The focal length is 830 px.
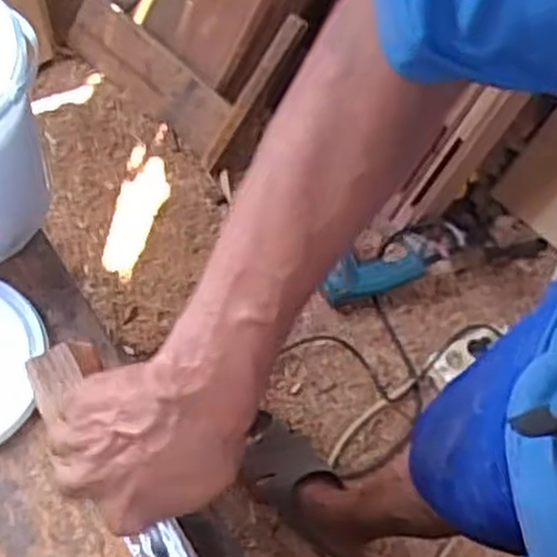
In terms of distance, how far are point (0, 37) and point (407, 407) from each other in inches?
35.04

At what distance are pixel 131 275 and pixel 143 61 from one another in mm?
400

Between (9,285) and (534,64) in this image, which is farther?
(9,285)

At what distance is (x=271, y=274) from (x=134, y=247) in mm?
987

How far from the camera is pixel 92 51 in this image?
1.480 metres

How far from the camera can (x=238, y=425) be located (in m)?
0.437

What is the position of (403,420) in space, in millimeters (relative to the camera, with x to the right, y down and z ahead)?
(191, 223, 1326)

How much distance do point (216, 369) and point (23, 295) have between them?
36.1cm

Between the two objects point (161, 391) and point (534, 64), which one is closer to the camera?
point (534, 64)

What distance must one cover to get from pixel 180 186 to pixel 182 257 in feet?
0.430

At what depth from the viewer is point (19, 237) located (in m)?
0.740

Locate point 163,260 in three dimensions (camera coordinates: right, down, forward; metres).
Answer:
(-0.196, -0.031, 1.390)

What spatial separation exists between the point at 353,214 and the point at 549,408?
237 millimetres

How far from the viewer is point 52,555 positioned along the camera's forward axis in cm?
62.5

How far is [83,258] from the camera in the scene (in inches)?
52.29

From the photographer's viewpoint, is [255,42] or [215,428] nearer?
[215,428]

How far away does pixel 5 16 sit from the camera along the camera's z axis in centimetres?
65.2

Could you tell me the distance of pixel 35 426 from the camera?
0.675 metres

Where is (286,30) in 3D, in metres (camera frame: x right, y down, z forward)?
(0.008, -0.383, 1.313)

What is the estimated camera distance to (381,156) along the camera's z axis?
15.70 inches

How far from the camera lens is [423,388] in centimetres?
133.2

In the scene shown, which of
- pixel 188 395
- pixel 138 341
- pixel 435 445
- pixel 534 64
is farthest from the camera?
pixel 138 341

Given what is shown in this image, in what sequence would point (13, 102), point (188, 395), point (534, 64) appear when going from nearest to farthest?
1. point (534, 64)
2. point (188, 395)
3. point (13, 102)
